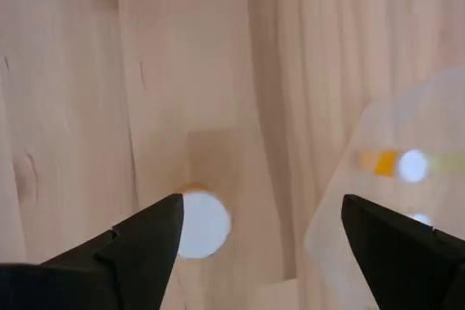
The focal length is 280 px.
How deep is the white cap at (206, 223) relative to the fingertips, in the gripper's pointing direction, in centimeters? 6.3cm ahead.
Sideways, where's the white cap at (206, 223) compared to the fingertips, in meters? About 0.034m to the left, I think.
